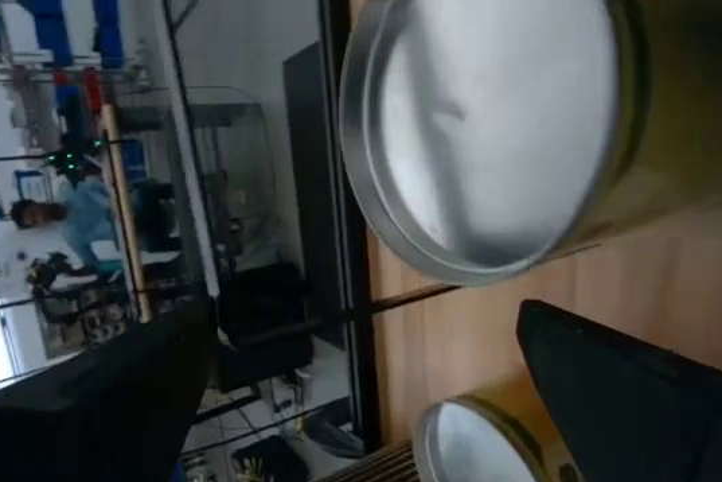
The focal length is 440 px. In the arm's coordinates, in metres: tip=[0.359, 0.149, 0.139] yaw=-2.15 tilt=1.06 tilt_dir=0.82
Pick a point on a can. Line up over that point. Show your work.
Can: pixel (487, 436)
Spot straight below the gripper: (669, 256)
Gap right in the image ≈ -0.011 m
Gap up in the image ≈ -0.058 m
Image right, in the arm's axes = (cos(yaw), sin(yaw)) = (cos(-2.15), sin(-2.15)) = (-0.547, -0.837)
Image up, in the arm's axes = (-sin(yaw), cos(yaw)) = (0.837, -0.547)
Move = gap right × image right + gap up × image up = -0.011 × (-0.547, -0.837) + (-0.058) × (0.837, -0.547) = (-0.043, 0.041) m
Goal = tip + move = (0.359, 0.149) + (-0.043, 0.041) = (0.316, 0.190) m
Distance to move = √((-0.043)² + 0.041²) = 0.059 m
Lined up before the move (within 0.02 m)? 0.059 ≥ 0.02, so no
